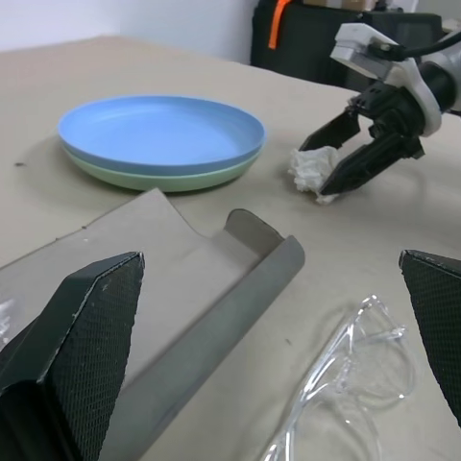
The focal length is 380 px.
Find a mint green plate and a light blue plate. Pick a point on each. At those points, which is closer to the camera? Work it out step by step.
Mint green plate: pixel (126, 180), depth ≈ 29.0 cm
Light blue plate: pixel (134, 134), depth ≈ 37.8 cm
Compare the depths: 29.0 < 37.8
Closer: mint green plate
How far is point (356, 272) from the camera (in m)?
0.257
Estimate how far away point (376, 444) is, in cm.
16.5
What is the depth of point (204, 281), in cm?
23.6
